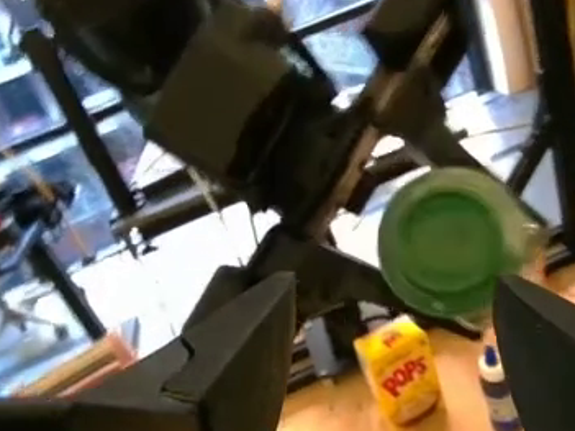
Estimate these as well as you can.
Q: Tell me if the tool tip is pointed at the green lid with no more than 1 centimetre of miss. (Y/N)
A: N
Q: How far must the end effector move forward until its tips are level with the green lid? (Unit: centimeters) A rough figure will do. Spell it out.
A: five centimetres
